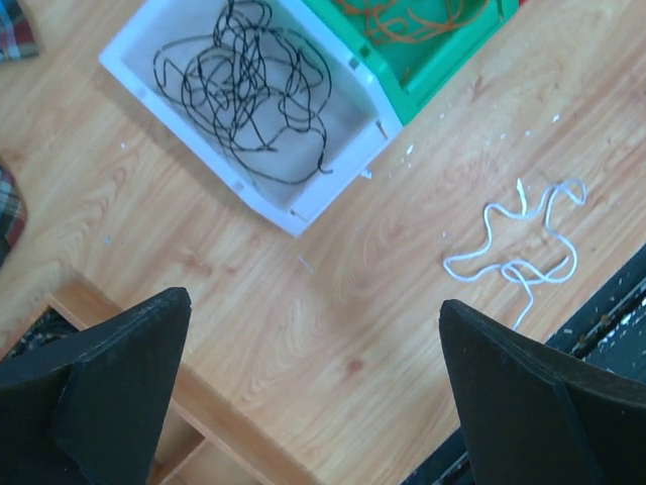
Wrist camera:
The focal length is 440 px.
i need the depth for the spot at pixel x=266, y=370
Around 39.8 centimetres.

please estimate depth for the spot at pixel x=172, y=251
Around 38.0 centimetres.

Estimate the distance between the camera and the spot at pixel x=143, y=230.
Around 37.7 centimetres.

